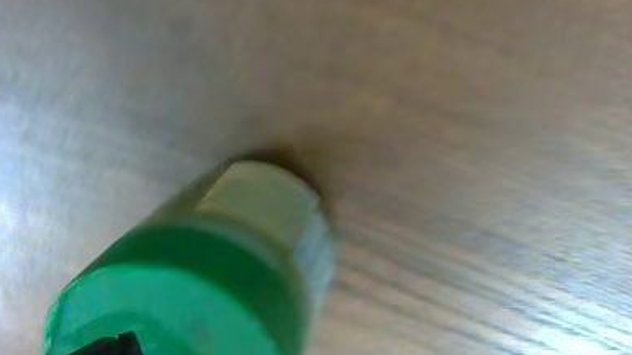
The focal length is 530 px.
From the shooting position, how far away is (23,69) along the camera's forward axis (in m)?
0.216

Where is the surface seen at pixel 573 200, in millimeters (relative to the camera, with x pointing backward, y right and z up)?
(-190, 98, -9)

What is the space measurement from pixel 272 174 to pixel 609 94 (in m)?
0.125

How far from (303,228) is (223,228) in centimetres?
3.8

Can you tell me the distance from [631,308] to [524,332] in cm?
4.4

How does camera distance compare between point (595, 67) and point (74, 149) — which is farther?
point (74, 149)

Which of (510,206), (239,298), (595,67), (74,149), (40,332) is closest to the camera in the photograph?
(239,298)

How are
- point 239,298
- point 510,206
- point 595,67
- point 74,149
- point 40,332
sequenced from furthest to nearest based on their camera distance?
point 40,332 → point 74,149 → point 510,206 → point 595,67 → point 239,298

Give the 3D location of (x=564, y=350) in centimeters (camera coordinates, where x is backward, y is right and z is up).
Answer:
(-21.3, 10.5, -7.4)

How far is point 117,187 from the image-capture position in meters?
0.227

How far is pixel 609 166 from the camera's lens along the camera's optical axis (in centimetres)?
18.3

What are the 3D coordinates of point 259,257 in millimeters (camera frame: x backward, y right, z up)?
(-152, -15, -22)

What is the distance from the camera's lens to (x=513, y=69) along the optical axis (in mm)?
179

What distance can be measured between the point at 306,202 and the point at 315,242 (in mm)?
16

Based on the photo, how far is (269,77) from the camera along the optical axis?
19.8 cm

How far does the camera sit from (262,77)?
198 millimetres

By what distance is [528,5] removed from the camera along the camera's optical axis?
171 millimetres

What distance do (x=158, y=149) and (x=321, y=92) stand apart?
2.73 inches

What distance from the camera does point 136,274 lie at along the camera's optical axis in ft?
0.452

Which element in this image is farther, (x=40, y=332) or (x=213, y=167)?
(x=40, y=332)

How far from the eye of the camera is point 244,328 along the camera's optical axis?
13.7cm

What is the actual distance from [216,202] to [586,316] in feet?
0.506
